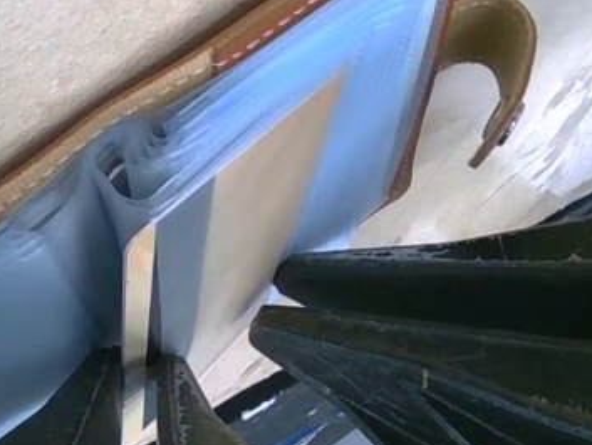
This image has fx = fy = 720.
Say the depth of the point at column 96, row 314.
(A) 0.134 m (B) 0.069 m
(A) 0.134 m
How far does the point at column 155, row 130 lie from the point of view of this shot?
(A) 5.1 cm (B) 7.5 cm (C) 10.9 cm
(C) 10.9 cm
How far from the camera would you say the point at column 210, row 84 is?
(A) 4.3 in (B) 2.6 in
(A) 4.3 in
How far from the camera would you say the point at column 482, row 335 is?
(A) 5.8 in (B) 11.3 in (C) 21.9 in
(A) 5.8 in
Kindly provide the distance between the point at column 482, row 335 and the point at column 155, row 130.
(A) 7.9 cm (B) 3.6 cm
(A) 7.9 cm
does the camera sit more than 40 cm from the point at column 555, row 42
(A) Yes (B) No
(B) No
